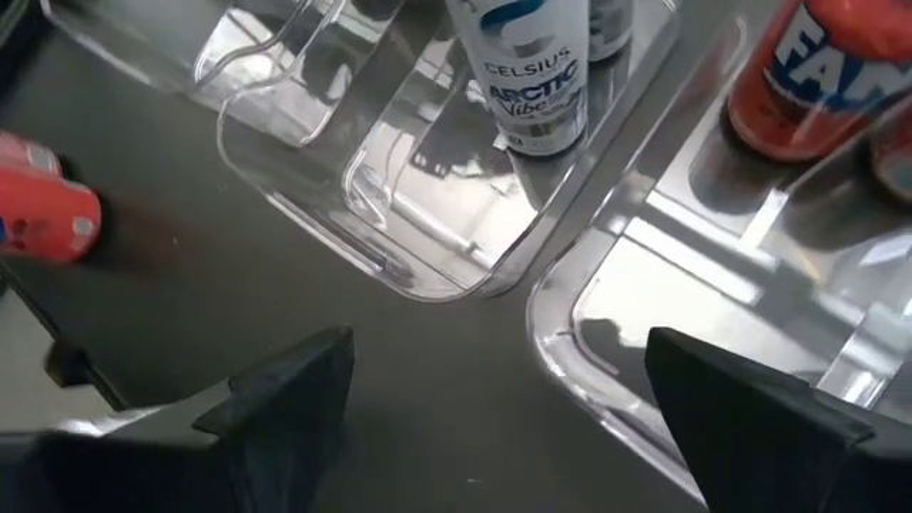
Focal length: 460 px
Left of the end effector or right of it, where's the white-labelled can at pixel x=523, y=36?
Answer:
I'd say right.
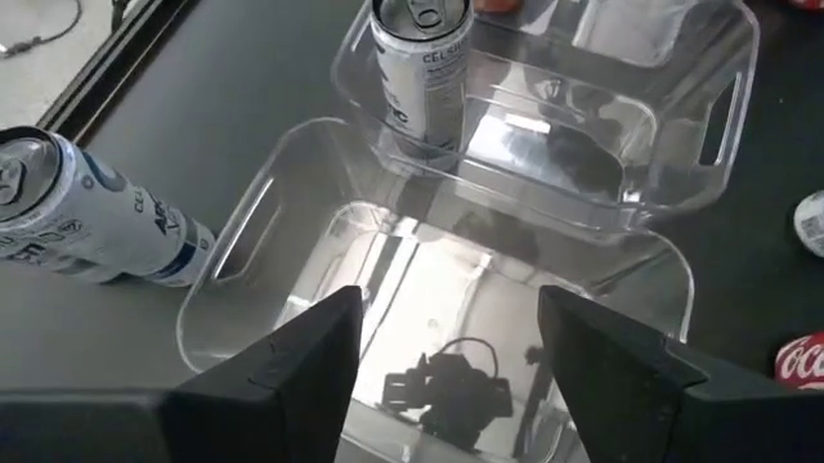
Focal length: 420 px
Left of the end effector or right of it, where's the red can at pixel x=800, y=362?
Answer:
I'd say right.
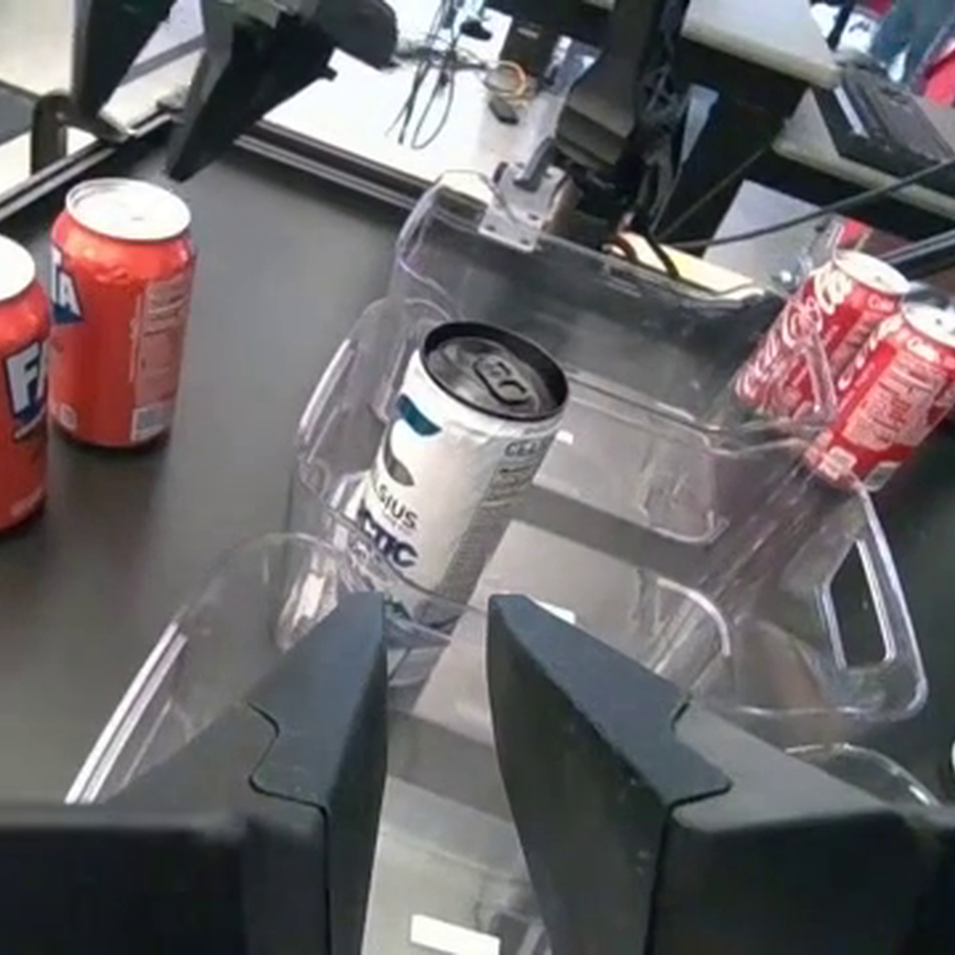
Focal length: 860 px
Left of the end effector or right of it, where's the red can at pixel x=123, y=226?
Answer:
I'd say left.
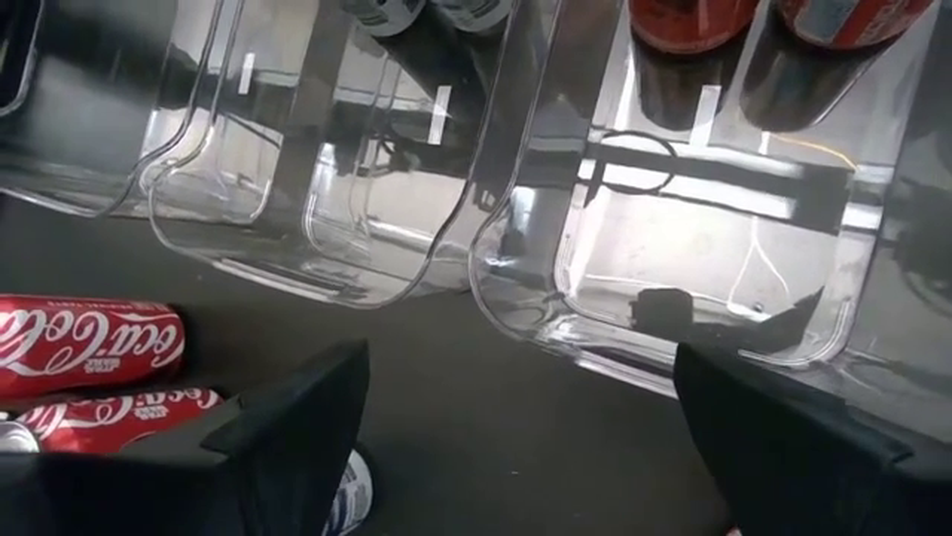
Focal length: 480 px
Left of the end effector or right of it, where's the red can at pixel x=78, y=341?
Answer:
I'd say left.
